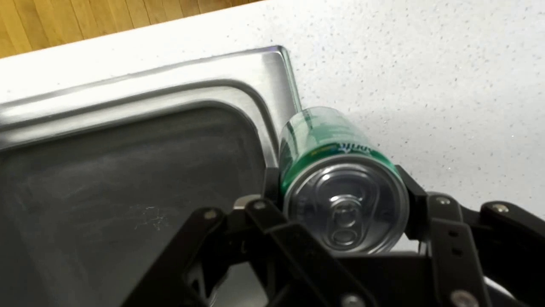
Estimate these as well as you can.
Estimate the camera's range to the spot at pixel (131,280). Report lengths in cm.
49.4 cm, roughly.
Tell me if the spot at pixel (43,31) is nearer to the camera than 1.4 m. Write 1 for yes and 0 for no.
1
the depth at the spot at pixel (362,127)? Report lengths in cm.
Close to 33.2 cm.
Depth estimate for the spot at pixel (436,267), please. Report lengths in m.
About 0.079 m.
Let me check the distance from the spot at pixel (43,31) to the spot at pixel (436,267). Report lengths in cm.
Roughly 136.6 cm.
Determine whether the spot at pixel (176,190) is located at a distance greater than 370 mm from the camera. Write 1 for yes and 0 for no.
1
